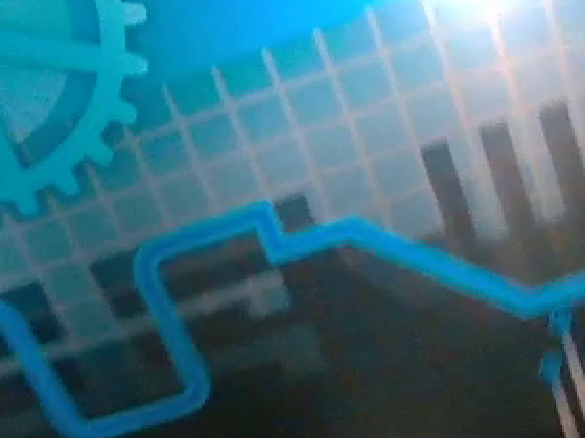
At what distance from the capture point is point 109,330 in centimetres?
64.8

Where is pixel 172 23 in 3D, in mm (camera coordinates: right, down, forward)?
(-80, -130, 536)

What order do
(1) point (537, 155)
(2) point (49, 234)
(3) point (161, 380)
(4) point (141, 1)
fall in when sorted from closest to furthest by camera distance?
(4) point (141, 1)
(1) point (537, 155)
(2) point (49, 234)
(3) point (161, 380)

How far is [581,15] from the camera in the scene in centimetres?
52.2

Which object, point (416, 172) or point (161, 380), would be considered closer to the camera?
point (416, 172)

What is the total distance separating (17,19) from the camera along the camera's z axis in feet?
1.76

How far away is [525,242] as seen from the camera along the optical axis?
602mm

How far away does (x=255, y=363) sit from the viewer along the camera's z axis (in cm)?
65.6

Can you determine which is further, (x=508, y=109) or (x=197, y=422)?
(x=197, y=422)

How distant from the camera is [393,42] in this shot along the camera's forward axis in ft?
1.76

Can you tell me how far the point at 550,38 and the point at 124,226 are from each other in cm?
32.9

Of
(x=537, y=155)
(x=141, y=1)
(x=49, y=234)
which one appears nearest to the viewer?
(x=141, y=1)

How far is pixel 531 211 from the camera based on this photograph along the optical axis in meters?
0.59

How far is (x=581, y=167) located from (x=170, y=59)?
0.976 ft

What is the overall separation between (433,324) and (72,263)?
278mm

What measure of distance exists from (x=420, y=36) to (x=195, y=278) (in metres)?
0.25

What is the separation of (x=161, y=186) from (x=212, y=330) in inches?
4.93

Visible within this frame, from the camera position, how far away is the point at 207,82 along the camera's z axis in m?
0.56

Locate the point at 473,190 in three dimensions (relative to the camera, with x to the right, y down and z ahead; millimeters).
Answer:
(130, -21, 585)

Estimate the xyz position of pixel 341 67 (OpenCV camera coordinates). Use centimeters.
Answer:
(3.3, -10.3, 54.7)

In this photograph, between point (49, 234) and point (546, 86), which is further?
point (49, 234)

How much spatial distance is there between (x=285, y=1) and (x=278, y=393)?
31.4cm

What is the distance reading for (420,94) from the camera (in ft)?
1.82
